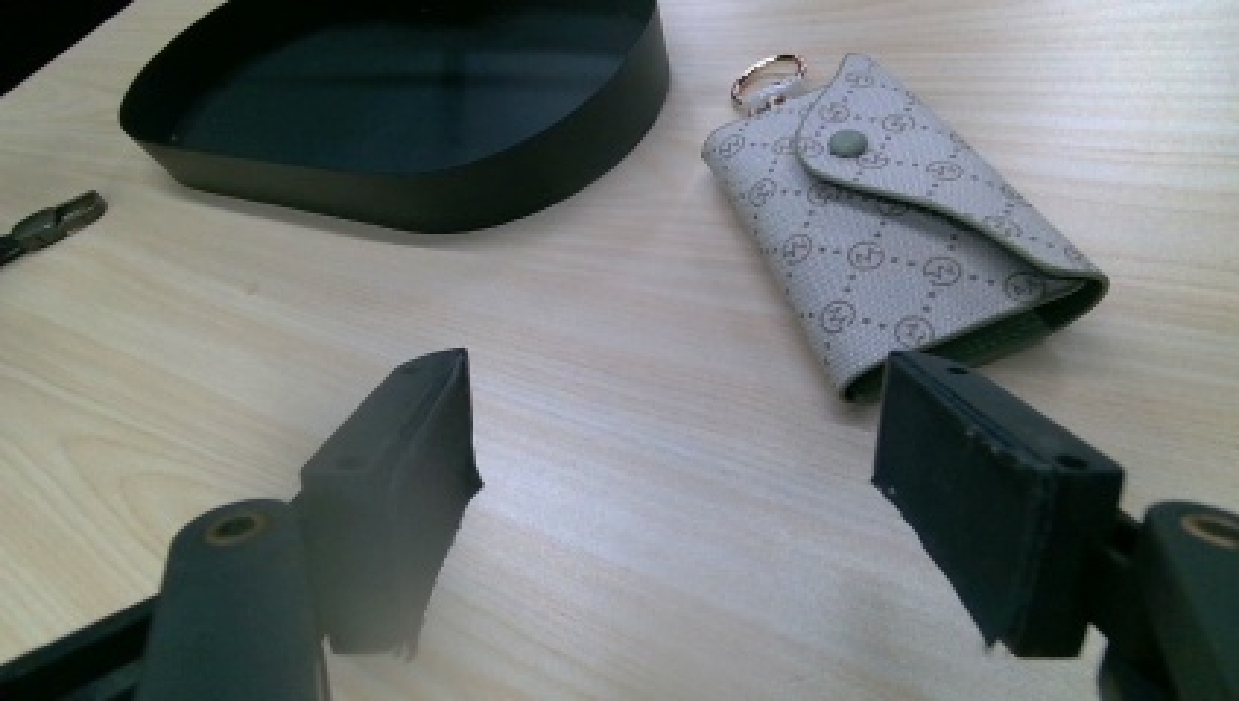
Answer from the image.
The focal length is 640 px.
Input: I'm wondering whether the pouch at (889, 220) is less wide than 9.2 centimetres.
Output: Yes.
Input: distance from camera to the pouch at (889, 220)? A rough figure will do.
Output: Roughly 16 centimetres.
